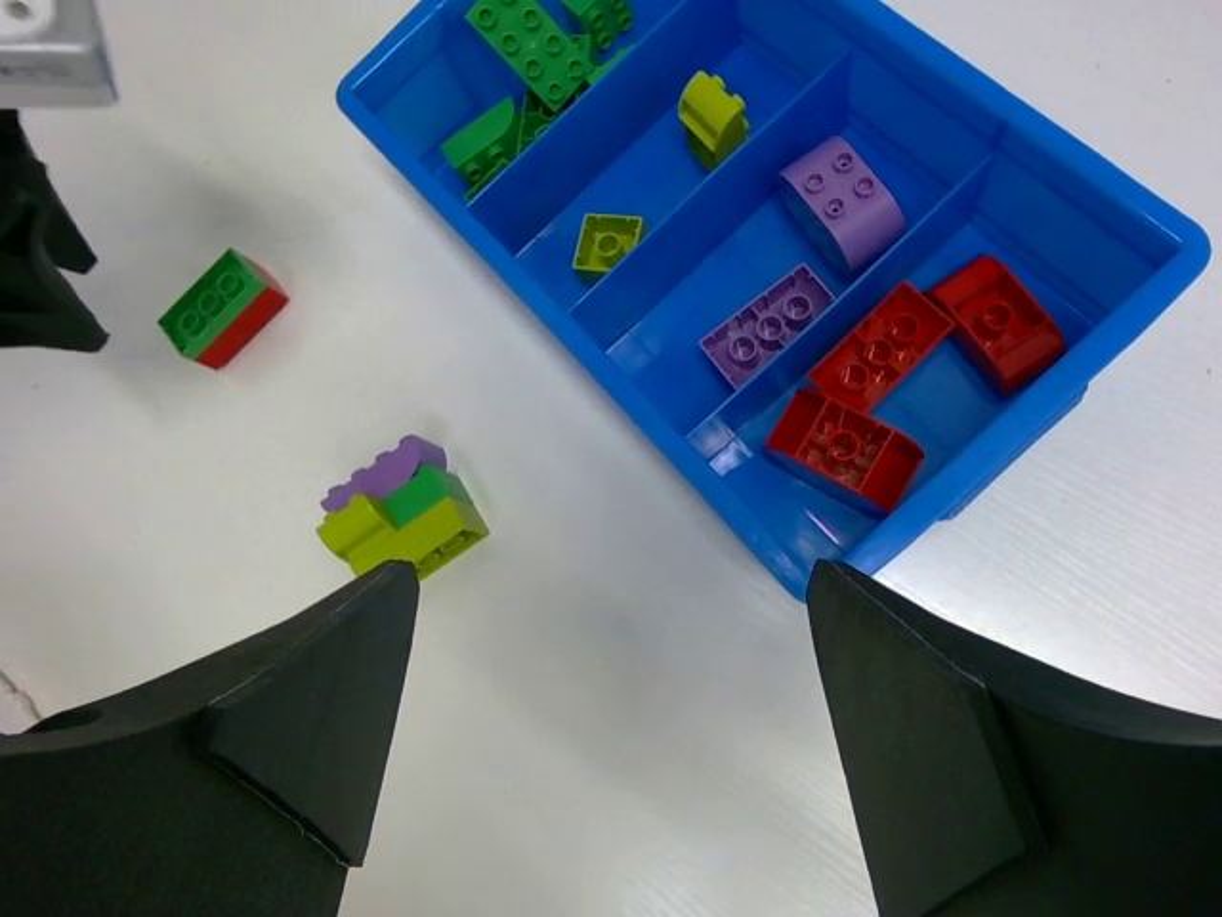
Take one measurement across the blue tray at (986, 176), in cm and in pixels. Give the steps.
Real span ≈ 19.4 cm
Edge pixels: (580, 360), (926, 37)
Apparent span = √((926 - 580)² + (360 - 37)²) = 473 px
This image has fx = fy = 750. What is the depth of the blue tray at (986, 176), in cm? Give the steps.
Distance from the camera = focal length × real span / apparent span = 750 × 19.4 / 473 = 30.8 cm
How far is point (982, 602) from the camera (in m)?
0.34
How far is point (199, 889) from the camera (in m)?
0.07
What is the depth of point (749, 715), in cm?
35.0
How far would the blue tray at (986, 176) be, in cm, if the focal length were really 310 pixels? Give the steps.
Distance from the camera = focal length × real span / apparent span = 310 × 19.4 / 473 = 12.7 cm
